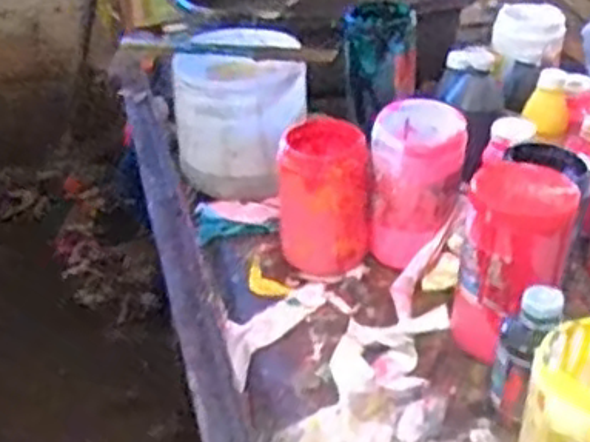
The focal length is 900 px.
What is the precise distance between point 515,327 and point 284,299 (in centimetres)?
28.0

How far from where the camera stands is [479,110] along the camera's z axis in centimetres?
111.7

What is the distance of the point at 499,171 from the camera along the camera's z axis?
0.831 m

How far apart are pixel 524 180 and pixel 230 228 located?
399 mm

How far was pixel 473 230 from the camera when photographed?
818 millimetres

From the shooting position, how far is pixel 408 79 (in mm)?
1287

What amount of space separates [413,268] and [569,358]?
0.300 m

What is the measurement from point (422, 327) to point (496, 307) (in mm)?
107

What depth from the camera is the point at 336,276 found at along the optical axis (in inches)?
39.26

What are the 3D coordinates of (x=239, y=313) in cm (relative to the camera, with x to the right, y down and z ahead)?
(-5.9, 9.8, 95.2)

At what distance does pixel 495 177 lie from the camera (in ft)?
2.686

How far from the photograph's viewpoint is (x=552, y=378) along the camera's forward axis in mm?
619

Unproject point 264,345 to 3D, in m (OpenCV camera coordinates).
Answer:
(-0.031, 0.126, 0.906)

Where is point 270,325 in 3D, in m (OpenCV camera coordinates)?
(-0.026, 0.109, 0.929)

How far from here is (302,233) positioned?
0.989 m

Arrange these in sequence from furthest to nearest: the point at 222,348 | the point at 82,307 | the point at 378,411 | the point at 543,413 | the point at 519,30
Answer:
the point at 82,307 → the point at 519,30 → the point at 222,348 → the point at 378,411 → the point at 543,413

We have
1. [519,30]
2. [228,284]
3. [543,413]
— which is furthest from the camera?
[519,30]

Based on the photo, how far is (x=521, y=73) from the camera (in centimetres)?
120.2

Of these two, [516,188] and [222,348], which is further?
[222,348]

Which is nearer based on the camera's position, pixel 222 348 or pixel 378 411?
pixel 378 411

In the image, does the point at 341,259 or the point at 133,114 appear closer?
the point at 341,259

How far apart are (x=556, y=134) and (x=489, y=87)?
4.27 inches

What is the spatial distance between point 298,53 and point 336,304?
0.341m
